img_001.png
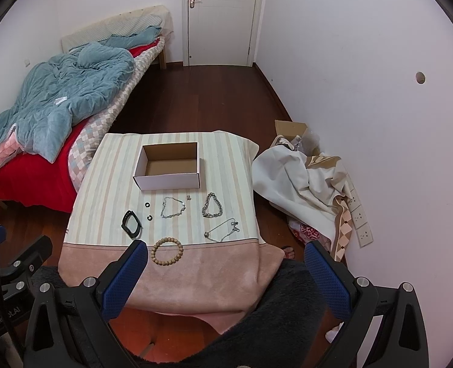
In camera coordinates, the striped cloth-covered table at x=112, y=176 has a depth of 0.541 m.
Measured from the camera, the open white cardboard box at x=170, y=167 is 0.574 m away.
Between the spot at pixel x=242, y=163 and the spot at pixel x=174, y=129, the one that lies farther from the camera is the spot at pixel x=174, y=129.
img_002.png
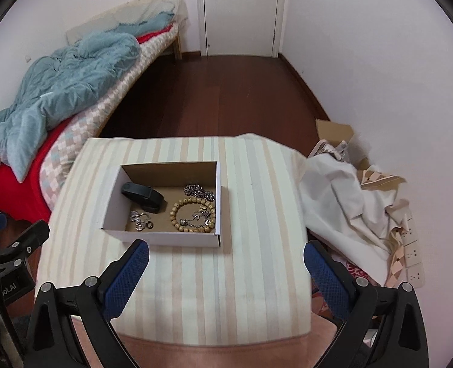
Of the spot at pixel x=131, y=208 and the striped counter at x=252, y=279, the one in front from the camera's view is the striped counter at x=252, y=279.
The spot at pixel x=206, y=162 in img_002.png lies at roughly 0.296 m from the camera.
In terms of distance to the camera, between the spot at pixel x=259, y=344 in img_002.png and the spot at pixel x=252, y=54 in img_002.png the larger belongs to the spot at pixel x=252, y=54 in img_002.png.
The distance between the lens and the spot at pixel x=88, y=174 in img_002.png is 0.373 m.
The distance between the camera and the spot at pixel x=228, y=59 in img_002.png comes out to 1.835 m.
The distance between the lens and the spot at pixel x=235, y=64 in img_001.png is 2.221 m.
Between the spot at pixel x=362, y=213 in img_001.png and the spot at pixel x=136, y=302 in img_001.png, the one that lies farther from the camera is the spot at pixel x=362, y=213 in img_001.png.
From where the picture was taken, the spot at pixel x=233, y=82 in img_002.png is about 1.463 m away.
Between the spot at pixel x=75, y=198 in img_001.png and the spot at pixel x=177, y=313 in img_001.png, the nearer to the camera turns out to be the spot at pixel x=177, y=313 in img_001.png.
